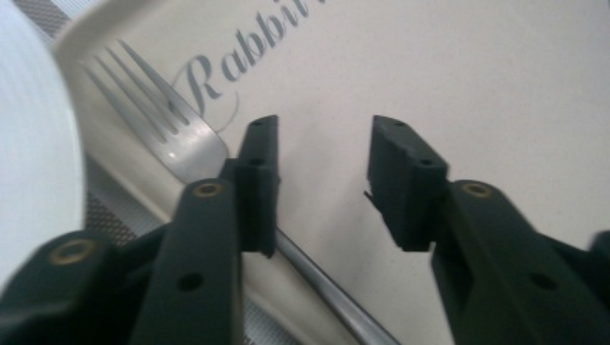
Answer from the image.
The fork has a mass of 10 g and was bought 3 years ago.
Estimate the true distance between the brushed metal fork at <181, 137> and the spot at pixel <282, 224>. [cm] A rough figure will do. Don't use digits.
=> Six centimetres.
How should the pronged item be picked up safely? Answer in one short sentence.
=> Grip it by the handle and keep the sharp tines pointed away from people.
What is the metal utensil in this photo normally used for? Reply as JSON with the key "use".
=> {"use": "picking up and eating food"}
Depth estimate for the spot at pixel <261, 263>, please. [cm] A rough figure will do. Don't use digits.
=> Twelve centimetres.
how far apart the spot at pixel <259, 327> and the spot at pixel <576, 220>
[cm] A rough figure will do. Don't use digits.
=> Sixteen centimetres.
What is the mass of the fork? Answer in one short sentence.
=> The fork has a mass of 10 g.
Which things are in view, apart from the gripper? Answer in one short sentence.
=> There is a metal fork, a cream tray-like surface with grey lettering, a round white object at the left edge and a grey woven surface underneath.
How far into the scene is the brushed metal fork at <181, 137>, counting from the camera (cm)? A rough figure will do. Don't use digits.
=> Thirteen centimetres.
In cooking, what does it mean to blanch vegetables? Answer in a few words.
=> Boil briefly, then cool in ice water
